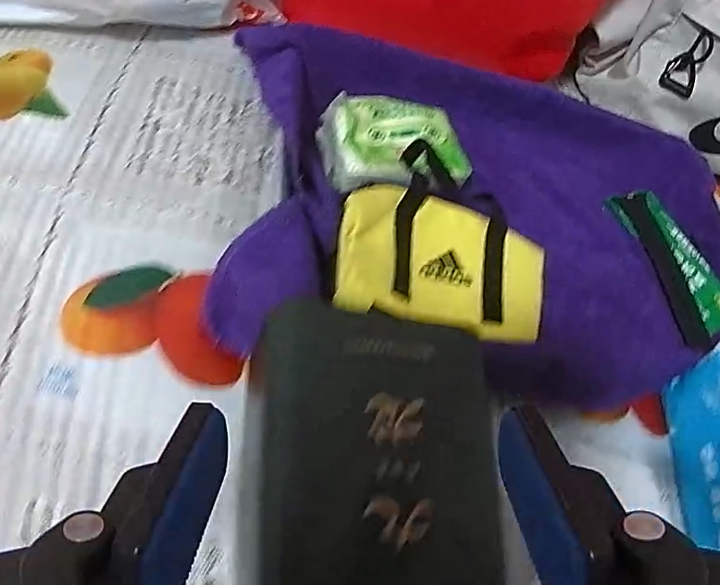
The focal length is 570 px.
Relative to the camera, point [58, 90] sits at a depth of 27.7 cm.
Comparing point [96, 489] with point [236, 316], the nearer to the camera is point [96, 489].
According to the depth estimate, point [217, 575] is 18.6 cm from the camera.
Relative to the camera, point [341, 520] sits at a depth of 15.2 cm.
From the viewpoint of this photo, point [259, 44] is 29.5 cm away.
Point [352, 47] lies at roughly 32.3 cm from the camera.
